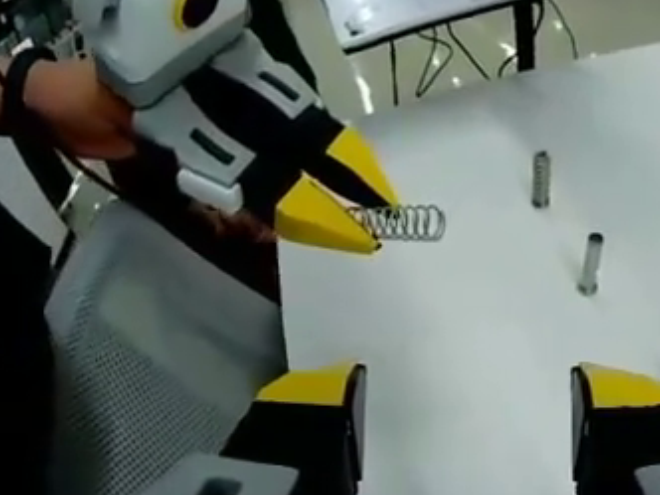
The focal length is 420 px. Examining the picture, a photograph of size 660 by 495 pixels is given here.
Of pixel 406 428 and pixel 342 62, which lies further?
pixel 342 62

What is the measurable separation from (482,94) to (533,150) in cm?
14.6

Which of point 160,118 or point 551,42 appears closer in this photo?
point 160,118

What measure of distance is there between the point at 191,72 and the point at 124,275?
147 mm

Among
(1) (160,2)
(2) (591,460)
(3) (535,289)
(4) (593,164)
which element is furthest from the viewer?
(4) (593,164)

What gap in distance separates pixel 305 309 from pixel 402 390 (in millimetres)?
115

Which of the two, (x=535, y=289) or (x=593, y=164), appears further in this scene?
(x=593, y=164)

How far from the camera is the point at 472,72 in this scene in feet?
7.131

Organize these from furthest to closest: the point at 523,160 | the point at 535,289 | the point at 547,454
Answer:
the point at 523,160 > the point at 535,289 > the point at 547,454

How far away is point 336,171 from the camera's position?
0.647 ft

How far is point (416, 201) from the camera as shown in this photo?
1.329 ft

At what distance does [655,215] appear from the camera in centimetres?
28.9

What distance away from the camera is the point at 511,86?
19.64 inches

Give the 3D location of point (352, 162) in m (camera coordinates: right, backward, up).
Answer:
(0.010, -0.196, 0.040)

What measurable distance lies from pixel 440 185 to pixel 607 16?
312.0 cm

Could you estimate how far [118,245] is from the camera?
0.887ft

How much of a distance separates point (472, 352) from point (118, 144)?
26.9 centimetres

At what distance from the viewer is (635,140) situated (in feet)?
1.174

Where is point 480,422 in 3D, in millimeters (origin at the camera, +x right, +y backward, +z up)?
(89, -245, -117)

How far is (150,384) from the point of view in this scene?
244 millimetres

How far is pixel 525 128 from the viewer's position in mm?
429

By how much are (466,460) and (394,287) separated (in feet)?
0.505

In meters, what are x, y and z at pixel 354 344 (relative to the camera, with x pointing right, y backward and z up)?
(0.016, -0.320, -0.075)
